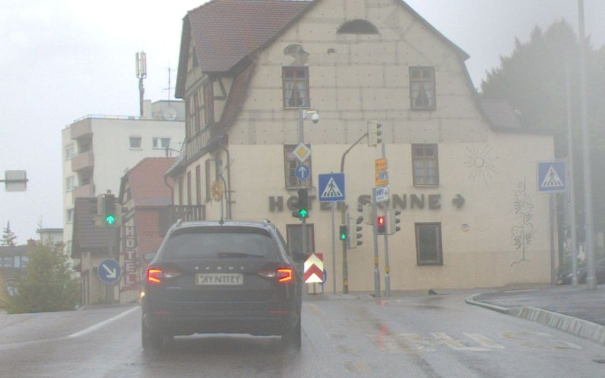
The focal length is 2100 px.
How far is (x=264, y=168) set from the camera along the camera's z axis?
7990cm

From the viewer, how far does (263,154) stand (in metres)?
79.9

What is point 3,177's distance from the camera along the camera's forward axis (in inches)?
3105

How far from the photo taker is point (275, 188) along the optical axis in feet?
262

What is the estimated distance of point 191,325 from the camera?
22.3 meters

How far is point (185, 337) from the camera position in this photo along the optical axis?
22.3 metres
